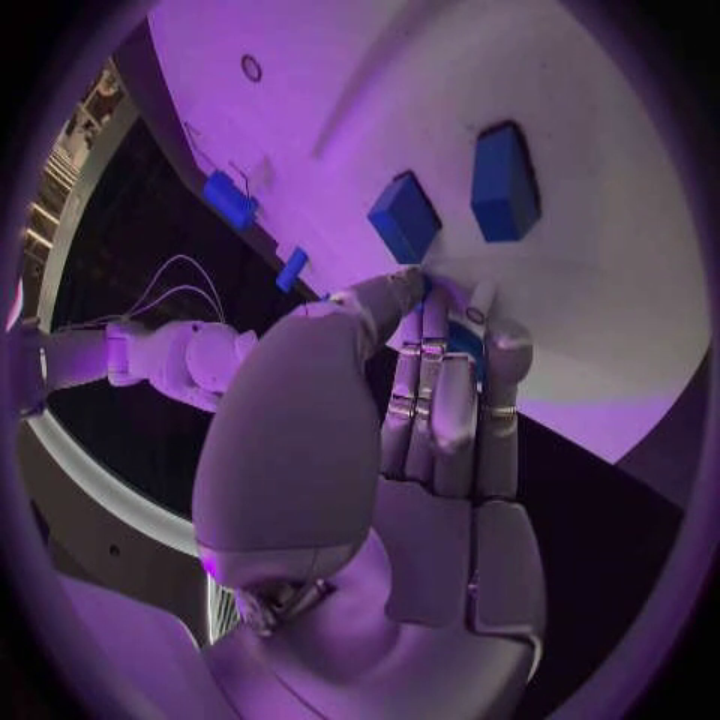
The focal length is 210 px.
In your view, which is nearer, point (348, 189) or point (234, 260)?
point (348, 189)

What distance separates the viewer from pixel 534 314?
2.57 inches

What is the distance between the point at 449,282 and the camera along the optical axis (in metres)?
0.092

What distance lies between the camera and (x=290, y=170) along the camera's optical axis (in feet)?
0.325

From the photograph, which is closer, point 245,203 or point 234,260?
point 245,203

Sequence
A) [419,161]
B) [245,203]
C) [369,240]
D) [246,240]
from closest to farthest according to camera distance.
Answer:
[419,161]
[369,240]
[245,203]
[246,240]

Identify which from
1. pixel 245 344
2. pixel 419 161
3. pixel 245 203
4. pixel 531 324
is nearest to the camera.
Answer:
pixel 419 161

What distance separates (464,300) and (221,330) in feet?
0.958

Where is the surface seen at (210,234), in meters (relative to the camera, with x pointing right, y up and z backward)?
(-0.435, 0.286, -0.446)

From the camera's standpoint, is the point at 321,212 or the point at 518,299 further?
the point at 321,212

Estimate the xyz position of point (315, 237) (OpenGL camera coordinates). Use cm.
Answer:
(-3.9, 8.1, -15.7)

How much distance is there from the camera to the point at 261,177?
0.409 ft

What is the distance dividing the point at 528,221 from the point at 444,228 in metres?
0.034

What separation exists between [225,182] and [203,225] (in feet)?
1.493

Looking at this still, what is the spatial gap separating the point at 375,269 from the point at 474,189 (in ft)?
0.337

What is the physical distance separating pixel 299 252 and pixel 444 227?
0.151m

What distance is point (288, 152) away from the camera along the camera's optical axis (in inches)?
3.34

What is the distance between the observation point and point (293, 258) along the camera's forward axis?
18.0 centimetres

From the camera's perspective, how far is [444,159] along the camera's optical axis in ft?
0.146

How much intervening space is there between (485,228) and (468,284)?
5.1cm

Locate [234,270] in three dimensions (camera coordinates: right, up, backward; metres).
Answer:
(-0.377, 0.208, -0.511)

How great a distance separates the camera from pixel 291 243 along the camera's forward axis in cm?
21.0

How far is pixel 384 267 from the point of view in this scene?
126 mm
